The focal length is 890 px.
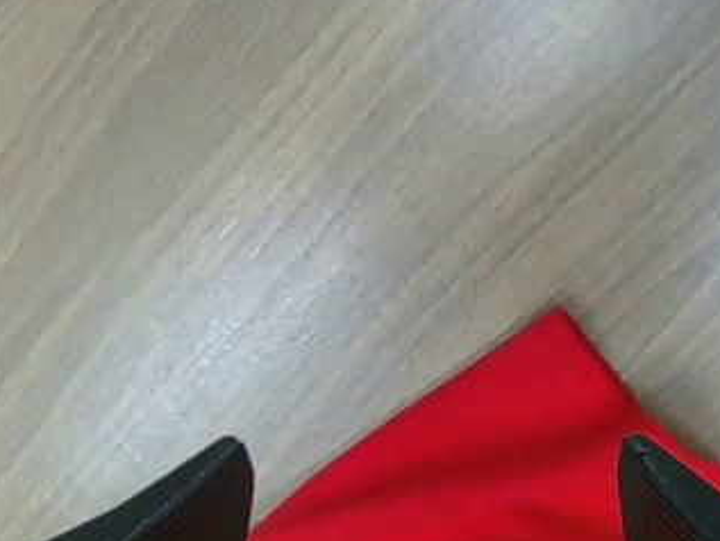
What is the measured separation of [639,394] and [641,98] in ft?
0.28

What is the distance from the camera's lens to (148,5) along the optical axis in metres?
0.27

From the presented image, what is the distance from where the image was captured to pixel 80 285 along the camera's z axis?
0.29 metres

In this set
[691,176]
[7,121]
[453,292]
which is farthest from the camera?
[7,121]

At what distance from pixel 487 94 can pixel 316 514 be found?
0.14 metres

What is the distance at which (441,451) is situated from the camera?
270mm

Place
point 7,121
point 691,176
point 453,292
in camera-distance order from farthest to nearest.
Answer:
point 7,121
point 453,292
point 691,176

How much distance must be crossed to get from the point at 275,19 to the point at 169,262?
0.08m

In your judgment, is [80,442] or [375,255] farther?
[80,442]

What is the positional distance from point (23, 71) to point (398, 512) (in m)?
0.17

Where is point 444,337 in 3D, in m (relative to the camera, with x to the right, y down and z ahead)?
(0.026, 0.020, 0.266)

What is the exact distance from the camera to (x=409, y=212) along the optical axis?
0.858 ft

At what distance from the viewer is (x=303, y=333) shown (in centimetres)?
27.6

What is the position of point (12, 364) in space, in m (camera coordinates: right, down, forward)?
(-0.111, 0.031, 0.300)

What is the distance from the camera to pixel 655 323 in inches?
9.91

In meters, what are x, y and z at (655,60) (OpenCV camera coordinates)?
(0.080, -0.057, 0.238)

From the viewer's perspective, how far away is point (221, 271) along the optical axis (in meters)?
0.28

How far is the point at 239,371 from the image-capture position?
0.28 metres

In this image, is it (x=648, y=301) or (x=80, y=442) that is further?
(x=80, y=442)

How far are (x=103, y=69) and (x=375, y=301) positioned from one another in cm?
10.4

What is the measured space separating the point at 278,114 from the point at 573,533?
0.505 ft

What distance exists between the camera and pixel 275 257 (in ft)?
0.90

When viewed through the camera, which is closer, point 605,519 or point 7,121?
point 605,519
